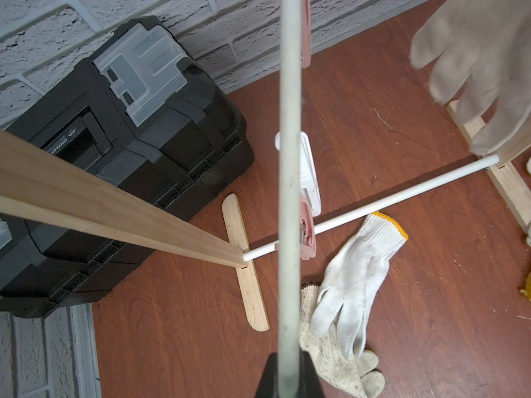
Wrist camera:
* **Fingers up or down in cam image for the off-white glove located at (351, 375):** down
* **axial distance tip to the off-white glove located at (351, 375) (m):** 0.153
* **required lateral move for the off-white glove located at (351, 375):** right
